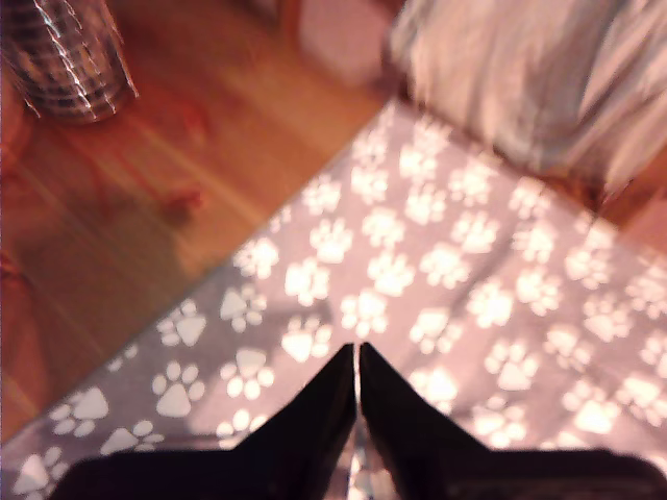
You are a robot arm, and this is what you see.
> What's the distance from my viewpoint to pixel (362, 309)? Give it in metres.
About 0.327 m from the camera.
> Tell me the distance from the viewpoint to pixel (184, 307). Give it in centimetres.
Depth: 32.2 cm.
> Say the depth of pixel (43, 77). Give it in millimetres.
Approximately 371 mm.
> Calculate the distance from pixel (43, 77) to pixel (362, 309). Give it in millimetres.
approx 309 mm
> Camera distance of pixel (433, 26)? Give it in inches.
Maybe 20.4 in.
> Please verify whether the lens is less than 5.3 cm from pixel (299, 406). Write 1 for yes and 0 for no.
0
